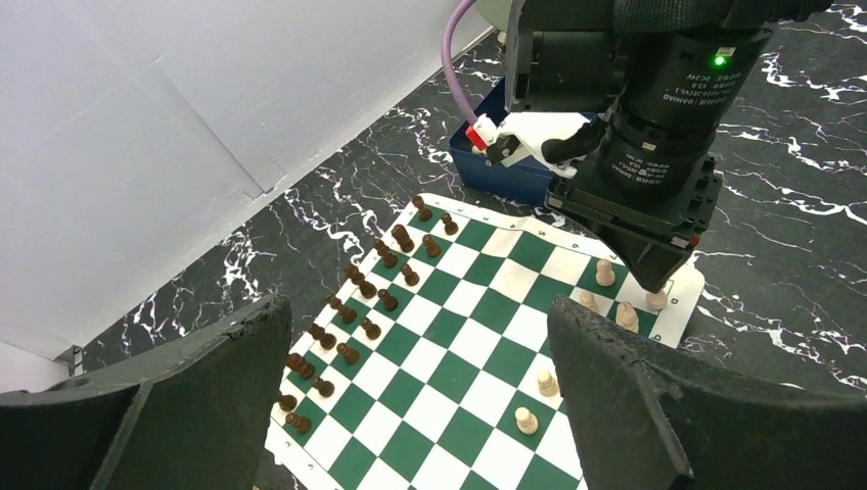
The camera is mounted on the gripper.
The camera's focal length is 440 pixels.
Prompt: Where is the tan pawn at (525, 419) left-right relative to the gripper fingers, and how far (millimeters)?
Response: In the left-right direction, the tan pawn at (525, 419) is displaced from the claw by 78 mm to the right.

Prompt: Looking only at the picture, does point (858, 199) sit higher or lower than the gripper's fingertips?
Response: Point (858, 199) is higher in the picture.

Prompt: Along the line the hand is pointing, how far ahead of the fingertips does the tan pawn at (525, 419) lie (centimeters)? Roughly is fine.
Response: Looking down the gripper's axis, the fingertips are behind the tan pawn at (525, 419) by 3 cm.

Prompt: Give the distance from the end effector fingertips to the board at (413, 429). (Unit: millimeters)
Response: The straight-line distance between the gripper tips and the board at (413, 429) is 272 mm.

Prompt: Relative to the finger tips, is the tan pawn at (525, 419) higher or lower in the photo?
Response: The tan pawn at (525, 419) is lower in the photo.

